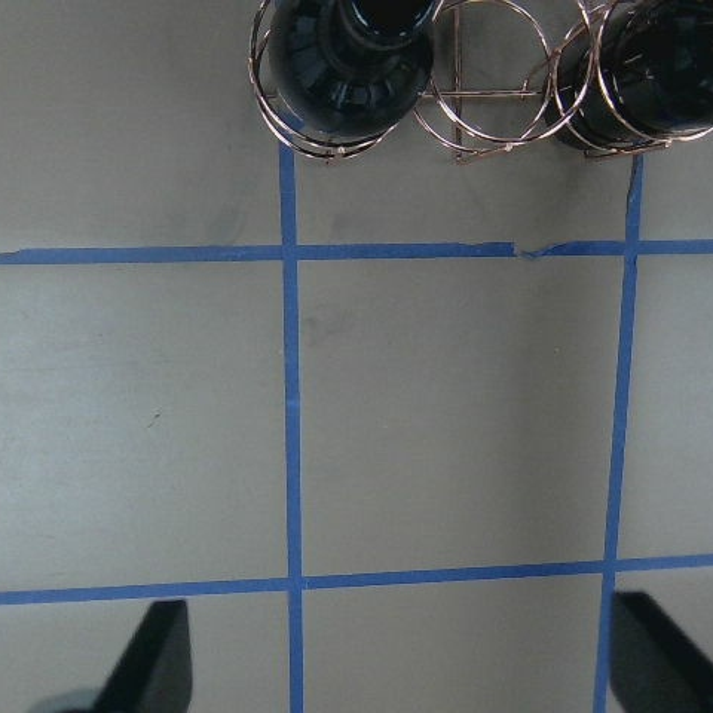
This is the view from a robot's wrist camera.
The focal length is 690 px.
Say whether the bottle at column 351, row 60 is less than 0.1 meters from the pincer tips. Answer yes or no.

no

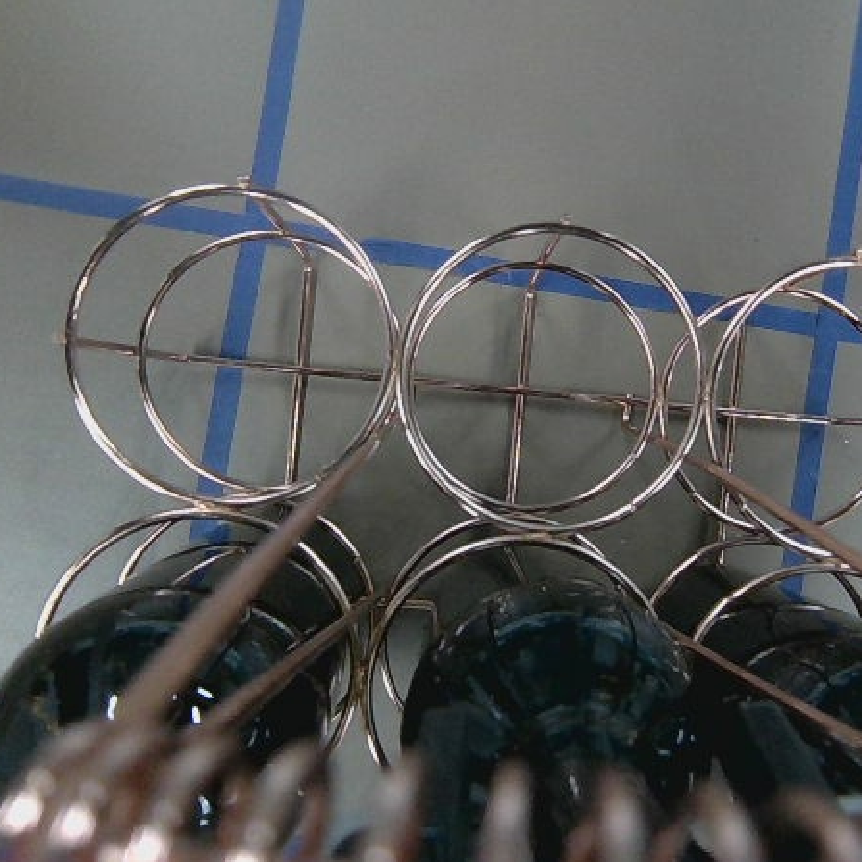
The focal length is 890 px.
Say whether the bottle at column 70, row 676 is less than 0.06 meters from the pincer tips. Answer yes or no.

no

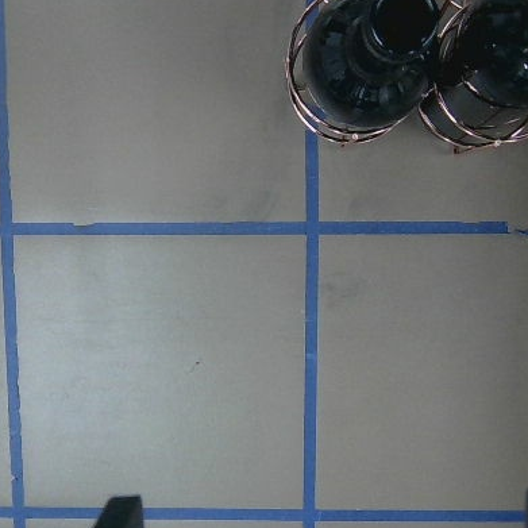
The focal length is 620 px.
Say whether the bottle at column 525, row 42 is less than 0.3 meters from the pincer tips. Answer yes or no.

yes

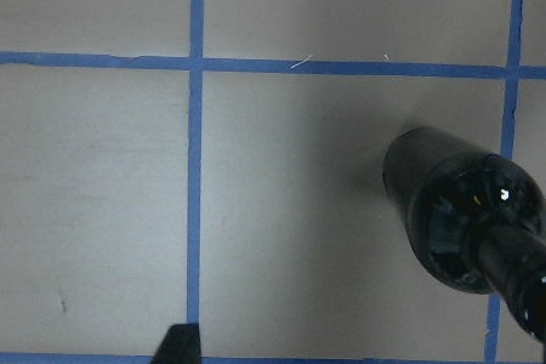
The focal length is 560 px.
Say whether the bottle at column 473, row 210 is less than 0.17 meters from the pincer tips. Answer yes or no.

yes

